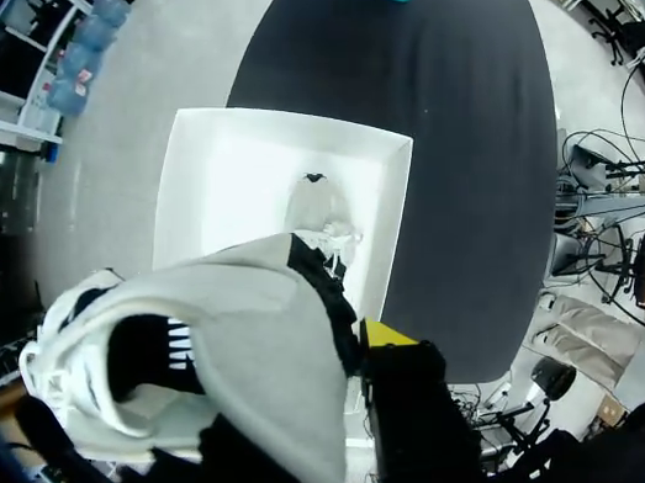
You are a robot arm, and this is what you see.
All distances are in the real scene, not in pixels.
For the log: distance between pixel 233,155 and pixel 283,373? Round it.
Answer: 0.42 meters.
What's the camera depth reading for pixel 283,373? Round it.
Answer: 0.07 meters.
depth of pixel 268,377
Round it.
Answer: 0.07 meters.
